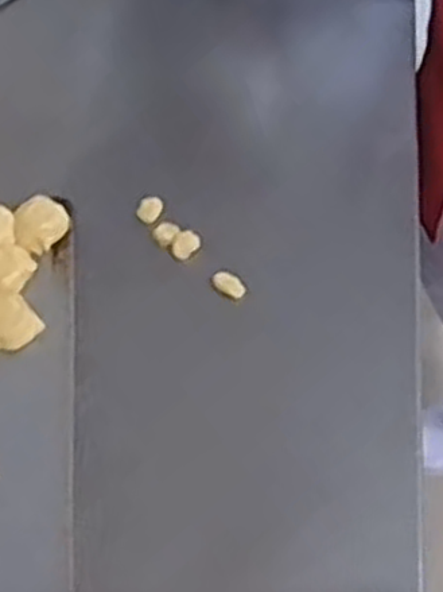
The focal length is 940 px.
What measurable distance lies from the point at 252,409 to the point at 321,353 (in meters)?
0.066

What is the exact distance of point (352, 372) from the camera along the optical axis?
0.675m

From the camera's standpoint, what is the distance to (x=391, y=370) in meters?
0.674

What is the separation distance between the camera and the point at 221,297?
716 millimetres

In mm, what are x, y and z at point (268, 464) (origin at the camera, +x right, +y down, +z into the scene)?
(32, 112, 646)

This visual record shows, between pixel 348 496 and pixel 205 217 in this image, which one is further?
pixel 205 217

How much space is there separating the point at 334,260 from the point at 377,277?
3.6 cm

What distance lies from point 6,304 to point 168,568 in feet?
0.771

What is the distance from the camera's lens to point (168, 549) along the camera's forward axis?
617mm

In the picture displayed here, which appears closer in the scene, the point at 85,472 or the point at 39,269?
the point at 85,472

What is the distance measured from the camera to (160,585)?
0.605 metres

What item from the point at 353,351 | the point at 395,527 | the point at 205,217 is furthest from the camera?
the point at 205,217

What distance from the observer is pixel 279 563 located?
0.614 metres

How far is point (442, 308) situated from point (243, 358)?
0.601 m

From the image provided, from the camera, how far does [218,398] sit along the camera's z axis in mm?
668

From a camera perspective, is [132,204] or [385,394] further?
[132,204]

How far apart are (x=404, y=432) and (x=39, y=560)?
25.4 centimetres

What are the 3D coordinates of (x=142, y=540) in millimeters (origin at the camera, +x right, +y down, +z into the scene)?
(-51, 155, 619)

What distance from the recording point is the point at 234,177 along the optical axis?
0.792 meters

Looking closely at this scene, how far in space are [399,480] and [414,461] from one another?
1.7 centimetres

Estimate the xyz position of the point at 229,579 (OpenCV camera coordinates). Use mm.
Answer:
(5, 176, 609)

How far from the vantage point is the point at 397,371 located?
67.4 centimetres

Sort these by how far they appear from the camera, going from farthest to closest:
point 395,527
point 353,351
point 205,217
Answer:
1. point 205,217
2. point 353,351
3. point 395,527
